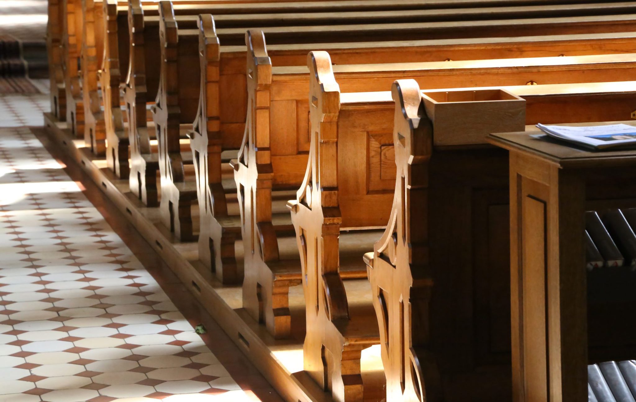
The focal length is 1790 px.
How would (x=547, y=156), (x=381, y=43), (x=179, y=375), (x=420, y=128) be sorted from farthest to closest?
(x=381, y=43), (x=179, y=375), (x=420, y=128), (x=547, y=156)

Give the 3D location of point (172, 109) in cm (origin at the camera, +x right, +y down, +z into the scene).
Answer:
(-80, -51, 986)

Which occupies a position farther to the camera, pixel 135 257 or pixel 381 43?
pixel 135 257

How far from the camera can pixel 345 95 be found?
6.06 meters

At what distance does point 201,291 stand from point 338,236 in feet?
8.87

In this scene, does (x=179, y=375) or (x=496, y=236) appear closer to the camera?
(x=496, y=236)

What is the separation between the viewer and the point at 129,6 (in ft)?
35.1

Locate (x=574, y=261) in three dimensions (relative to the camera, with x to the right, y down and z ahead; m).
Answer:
(0.54, 0.13, 3.76)

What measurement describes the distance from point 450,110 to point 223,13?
7653mm

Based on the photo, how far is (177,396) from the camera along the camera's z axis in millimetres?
6758

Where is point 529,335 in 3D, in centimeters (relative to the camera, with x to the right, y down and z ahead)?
(49, 31, 411)

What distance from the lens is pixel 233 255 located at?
848 cm

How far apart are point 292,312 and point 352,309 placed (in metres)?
0.87

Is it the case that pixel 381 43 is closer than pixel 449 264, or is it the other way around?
pixel 449 264

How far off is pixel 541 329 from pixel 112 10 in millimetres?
8370

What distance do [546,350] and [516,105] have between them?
2.94ft

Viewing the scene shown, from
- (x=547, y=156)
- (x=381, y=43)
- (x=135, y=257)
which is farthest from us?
(x=135, y=257)

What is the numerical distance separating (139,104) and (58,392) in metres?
4.64

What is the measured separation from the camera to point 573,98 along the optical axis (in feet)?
19.4

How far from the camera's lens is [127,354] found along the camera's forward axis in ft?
25.1

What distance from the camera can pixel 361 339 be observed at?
5.80 m

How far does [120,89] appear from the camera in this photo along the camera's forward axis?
1384 cm

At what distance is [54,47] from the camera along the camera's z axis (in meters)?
17.4
